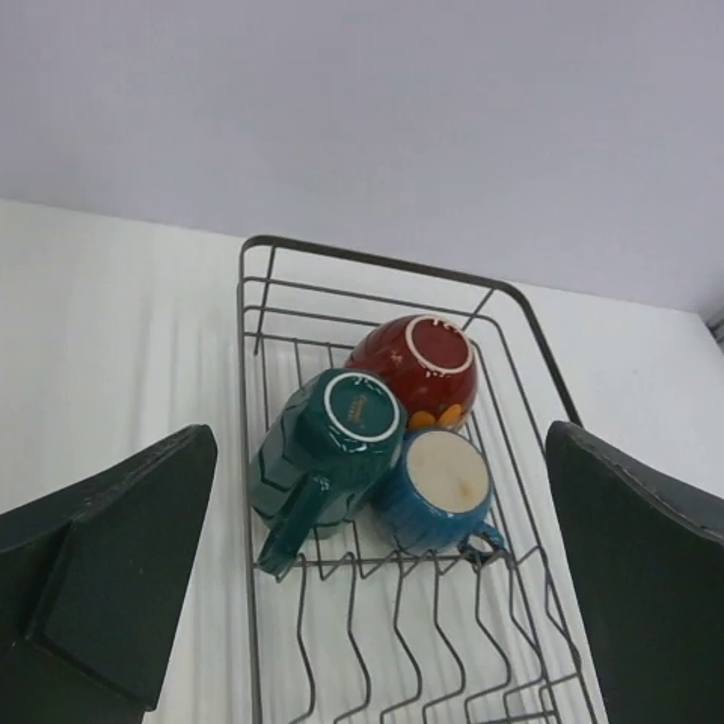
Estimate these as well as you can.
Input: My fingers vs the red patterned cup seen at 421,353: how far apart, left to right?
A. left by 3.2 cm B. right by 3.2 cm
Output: B
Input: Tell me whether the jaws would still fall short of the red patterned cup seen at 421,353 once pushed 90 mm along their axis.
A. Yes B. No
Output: A
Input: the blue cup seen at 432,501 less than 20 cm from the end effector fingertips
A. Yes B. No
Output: B
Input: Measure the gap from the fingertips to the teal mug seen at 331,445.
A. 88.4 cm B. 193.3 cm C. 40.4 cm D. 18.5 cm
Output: D
